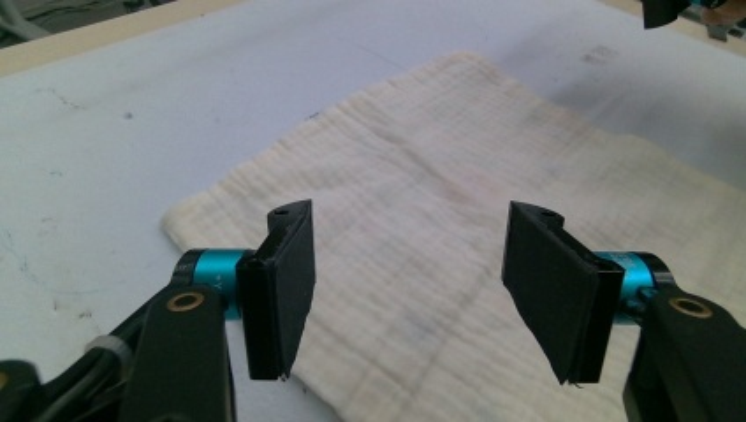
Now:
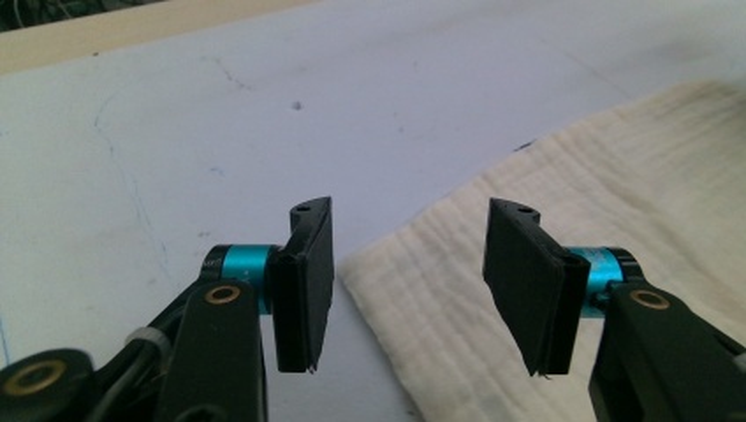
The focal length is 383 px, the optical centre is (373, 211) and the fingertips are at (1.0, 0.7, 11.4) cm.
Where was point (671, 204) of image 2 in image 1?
[421, 138]
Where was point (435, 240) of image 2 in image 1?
[237, 189]
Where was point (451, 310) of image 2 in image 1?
[251, 234]
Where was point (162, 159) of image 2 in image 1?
[3, 172]
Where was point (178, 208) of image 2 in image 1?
[22, 205]
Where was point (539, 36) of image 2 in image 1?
[336, 34]
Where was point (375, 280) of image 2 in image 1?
[187, 222]
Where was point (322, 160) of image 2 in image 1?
[150, 152]
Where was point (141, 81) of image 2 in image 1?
out of view
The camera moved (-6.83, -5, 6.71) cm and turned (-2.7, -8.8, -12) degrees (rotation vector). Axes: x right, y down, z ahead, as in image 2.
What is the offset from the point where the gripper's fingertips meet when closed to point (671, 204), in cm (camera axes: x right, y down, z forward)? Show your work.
Match in image 1: (421, 138)
Lens distortion: small
Corrected for the turn = (421, 138) rotated by (2.7, 8.8, 12) degrees = (500, 135)
Disparity in x = 500 - 671 = -171 px
Pixels from centre = 500 - 373 = 127 px
Depth = (focal length × move right - pixels from centre × move ahead) / disparity = (383 × (-6.83) - 127 × 6.71) / (-171) = (-2615.89 - 852.17) / (-171) = -3468.06 / (-171) = 20.3 cm
Right of the camera ≈ 16.0 cm
Down from the camera ≈ -0.3 cm
Offset = (right, down, depth) - fingertips = (16.0, -0.3, 20.3) - (1.0, 0.7, 11.4) = (15.0, -1.0, 8.9) cm
Between the fingers? no
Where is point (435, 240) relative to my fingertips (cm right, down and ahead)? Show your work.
Match in image 1: (237, 189)
Lens distortion: small
Corrected for the turn = (237, 189) rotated by (2.7, 8.8, 12) degrees = (308, 151)
Disparity in x = 308 - 435 = -127 px
Pixels from centre = 308 - 373 = -65 px
Depth = (focal length × move right - pixels from centre × move ahead) / disparity = (383 × (-6.83) - (-65) × 6.71) / (-127) = (-2615.89 - (-436.15)) / (-127) = -2179.74 / (-127) = 17.2 cm
Right of the camera = (x - centre x) × depth / focal length = (435 - 373) × 17.2 / 383 = 2.8 cm
Down from the camera = (y - centre y) × depth / focal length = (240 - 211) × 17.2 / 383 = 1.3 cm
Offset = (right, down, depth) - fingertips = (2.8, 1.3, 17.2) - (1.0, 0.7, 11.4) = (1.8, 0.6, 5.8) cm
Between the fingers? no
